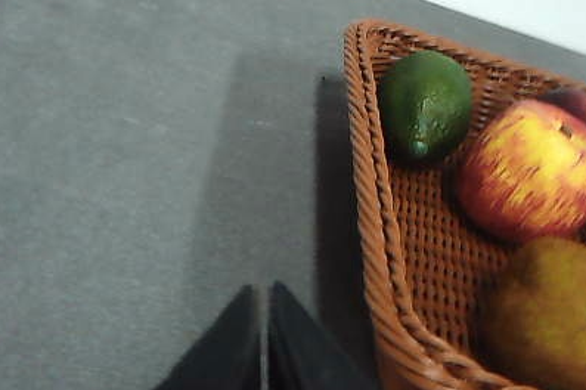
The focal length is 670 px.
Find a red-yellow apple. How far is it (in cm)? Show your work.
Position in the image: (535, 169)
Opposite edges: (488, 232), (581, 121)
Size in the image = √((581 − 488)² + (232 − 121)²) = 145 px
Real size ≈ 7.7 cm
Distance from the camera = focal length × real size ÷ size in the image = 670 × 7.7 ÷ 145 = 35.6 cm
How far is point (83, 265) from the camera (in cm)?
27.0
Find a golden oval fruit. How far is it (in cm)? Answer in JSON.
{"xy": [560, 316], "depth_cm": 25.7}
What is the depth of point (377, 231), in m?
0.249
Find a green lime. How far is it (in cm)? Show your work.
Position in the image: (427, 104)
Opposite edges: (425, 50), (425, 167)
Size in the image = 167 − 50 = 117 px
Real size ≈ 7.0 cm
Distance from the camera = focal length × real size ÷ size in the image = 670 × 7.0 ÷ 117 = 40.1 cm
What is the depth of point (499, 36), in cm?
70.6
